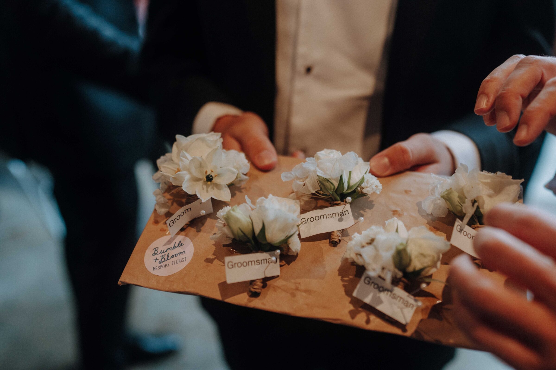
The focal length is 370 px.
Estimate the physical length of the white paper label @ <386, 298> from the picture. I'd say 50 millimetres.
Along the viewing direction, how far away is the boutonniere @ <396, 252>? Looks like 292 millimetres.
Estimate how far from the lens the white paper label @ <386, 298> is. Estimated at 299 millimetres.
